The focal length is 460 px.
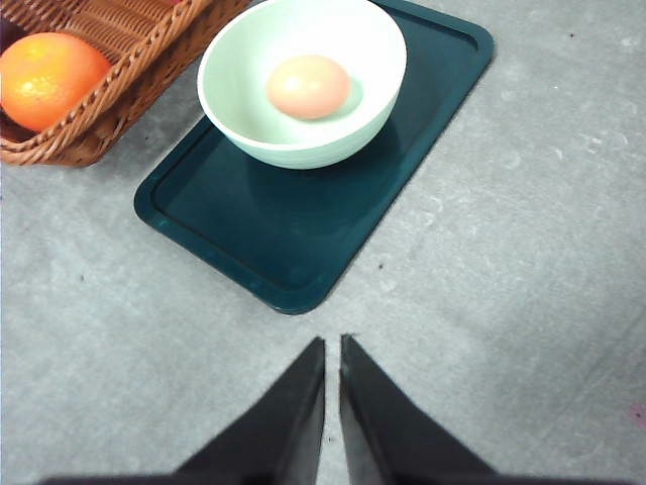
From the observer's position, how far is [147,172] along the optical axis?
350mm

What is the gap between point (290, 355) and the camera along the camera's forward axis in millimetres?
278

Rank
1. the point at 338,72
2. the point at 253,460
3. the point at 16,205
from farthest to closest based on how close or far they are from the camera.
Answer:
1. the point at 16,205
2. the point at 338,72
3. the point at 253,460

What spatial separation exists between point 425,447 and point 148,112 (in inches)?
14.60

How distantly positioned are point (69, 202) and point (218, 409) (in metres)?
0.200

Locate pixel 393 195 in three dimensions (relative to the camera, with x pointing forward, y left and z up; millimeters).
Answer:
(308, -41, 31)

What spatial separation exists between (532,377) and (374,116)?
0.173m

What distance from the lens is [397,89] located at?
0.273m

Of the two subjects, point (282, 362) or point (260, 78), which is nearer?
point (282, 362)

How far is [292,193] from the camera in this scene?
32.2 centimetres

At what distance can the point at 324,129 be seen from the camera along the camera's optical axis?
333 mm

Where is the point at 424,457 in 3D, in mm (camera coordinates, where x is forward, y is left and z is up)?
(70, -14, -33)

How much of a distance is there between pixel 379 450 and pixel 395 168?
0.862 ft

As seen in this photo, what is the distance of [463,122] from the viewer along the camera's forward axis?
13.07 inches

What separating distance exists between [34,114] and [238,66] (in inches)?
5.55

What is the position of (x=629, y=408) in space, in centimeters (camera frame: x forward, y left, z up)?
(24.3, -15.8, -8.9)

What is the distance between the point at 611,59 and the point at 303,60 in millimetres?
227

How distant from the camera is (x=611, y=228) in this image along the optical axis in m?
0.285

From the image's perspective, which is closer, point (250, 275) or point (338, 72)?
point (250, 275)

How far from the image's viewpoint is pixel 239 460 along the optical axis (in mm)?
70

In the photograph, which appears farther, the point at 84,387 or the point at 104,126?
the point at 104,126

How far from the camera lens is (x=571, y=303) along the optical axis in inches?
10.60

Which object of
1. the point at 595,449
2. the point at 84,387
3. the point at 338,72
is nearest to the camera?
the point at 595,449
